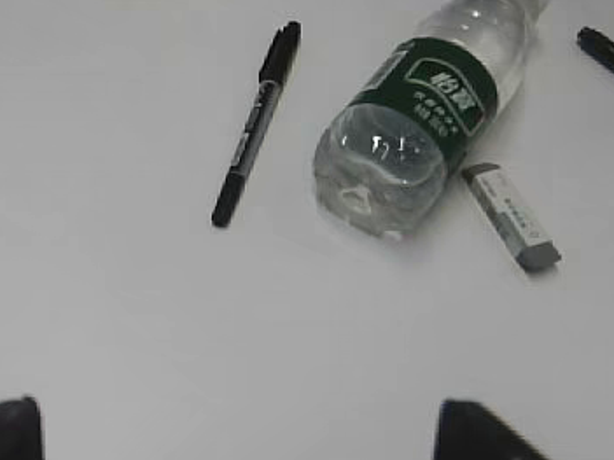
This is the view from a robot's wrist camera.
Q1. For this image, determine the depth of the spot at (345, 144).
A1. Roughly 389 mm.

Q2. the spot at (453, 397) further than 500 mm from cam
Reply YES or NO.
A2. NO.

Q3. If I drew a straight line from the spot at (44, 254) to the spot at (252, 382), how long would it be?
A3. Roughly 114 mm.

Q4. Guess how far the spot at (252, 382) is from the lens.
A4. Roughly 364 mm.

Q5. Need depth of the spot at (441, 48) from the camera.
A5. Roughly 408 mm.

Q6. How far does the spot at (44, 254) lie from the point of view of this shot?
A6. Roughly 389 mm.

Q7. how far away is the spot at (376, 105) from the camera in this shot
A7. Roughly 389 mm.

Q8. How distant is the spot at (478, 291) from the spot at (376, 105)?
A8. Roughly 96 mm.

